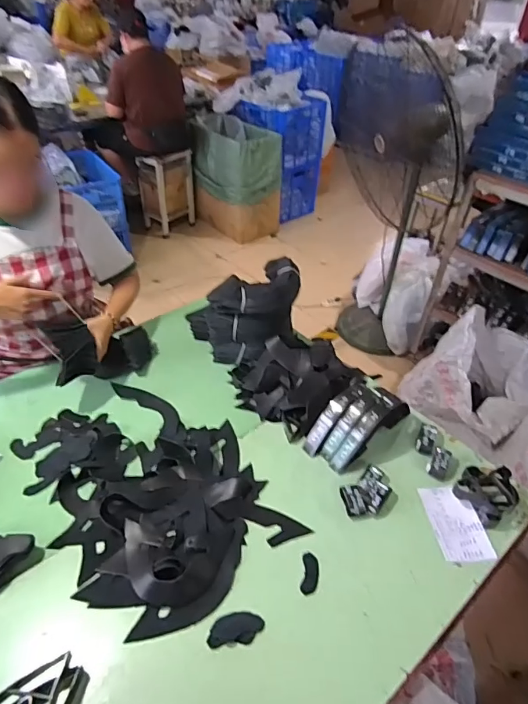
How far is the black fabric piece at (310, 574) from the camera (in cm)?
82.1
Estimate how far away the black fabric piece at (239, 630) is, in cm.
74.7
